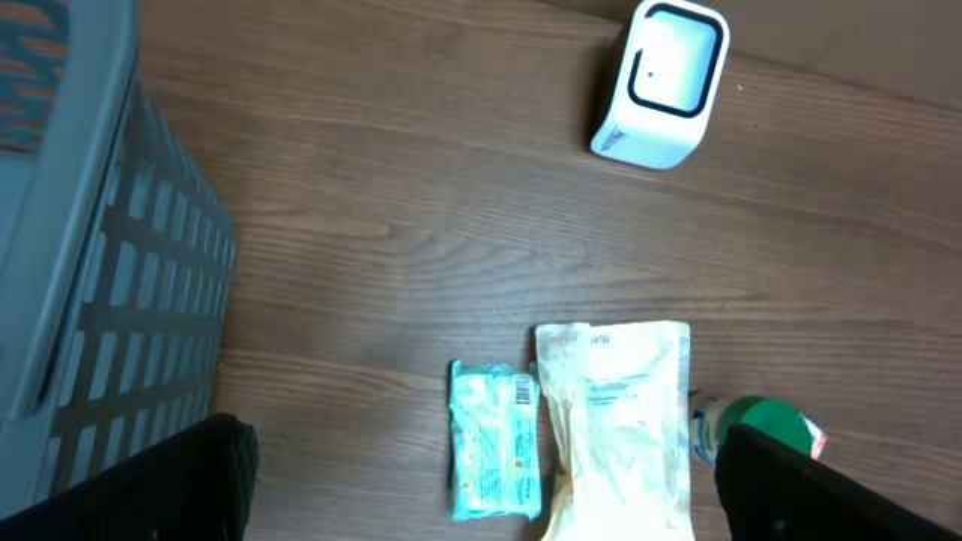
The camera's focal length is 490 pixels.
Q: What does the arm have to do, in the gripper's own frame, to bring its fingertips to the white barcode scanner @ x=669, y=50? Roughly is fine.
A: 16 centimeters to the right, 6 centimeters up and 38 centimeters forward
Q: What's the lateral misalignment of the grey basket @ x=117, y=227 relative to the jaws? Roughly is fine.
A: 14 centimeters to the left
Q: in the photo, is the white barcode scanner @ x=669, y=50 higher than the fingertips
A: Yep
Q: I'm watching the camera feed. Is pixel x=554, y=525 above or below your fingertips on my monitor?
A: Below
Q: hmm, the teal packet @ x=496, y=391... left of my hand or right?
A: Right
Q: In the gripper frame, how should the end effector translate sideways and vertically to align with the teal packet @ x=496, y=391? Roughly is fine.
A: 1 centimeter to the right and 19 centimeters down
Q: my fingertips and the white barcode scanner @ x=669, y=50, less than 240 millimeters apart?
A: Nope
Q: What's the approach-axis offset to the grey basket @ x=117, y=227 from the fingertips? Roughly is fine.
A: Around 10 centimeters
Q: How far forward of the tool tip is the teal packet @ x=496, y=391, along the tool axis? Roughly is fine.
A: Around 25 centimeters
